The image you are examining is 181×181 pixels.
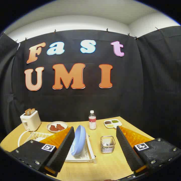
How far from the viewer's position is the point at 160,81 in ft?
2.036

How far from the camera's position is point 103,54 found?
0.841 meters

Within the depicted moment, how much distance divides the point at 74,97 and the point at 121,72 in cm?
61.3

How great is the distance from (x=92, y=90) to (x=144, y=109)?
0.704 m

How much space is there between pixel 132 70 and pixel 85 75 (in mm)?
557

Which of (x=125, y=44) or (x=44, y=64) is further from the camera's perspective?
(x=125, y=44)

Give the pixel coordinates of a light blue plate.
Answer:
(78,140)

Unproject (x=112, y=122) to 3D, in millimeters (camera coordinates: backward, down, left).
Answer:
(-652, 327, -196)

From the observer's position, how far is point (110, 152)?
0.279 m

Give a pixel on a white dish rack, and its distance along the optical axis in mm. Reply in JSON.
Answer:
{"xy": [87, 153], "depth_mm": 307}

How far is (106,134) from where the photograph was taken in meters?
0.502

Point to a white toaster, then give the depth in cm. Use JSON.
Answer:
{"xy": [30, 120], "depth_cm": 46.7}

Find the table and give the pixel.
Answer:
(105, 165)

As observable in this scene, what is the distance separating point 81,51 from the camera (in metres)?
0.810

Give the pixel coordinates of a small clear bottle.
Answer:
(92, 120)

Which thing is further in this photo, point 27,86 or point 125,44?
point 125,44

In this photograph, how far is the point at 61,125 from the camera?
2.072ft

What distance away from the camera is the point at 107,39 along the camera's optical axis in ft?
2.727

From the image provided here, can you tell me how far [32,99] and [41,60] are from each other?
1.699 feet

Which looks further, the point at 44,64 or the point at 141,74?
the point at 141,74

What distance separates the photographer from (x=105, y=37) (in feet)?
2.712

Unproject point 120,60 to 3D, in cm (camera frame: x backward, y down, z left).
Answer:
(-86.9, -40.8, -34.6)

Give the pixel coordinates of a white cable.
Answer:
(20, 136)
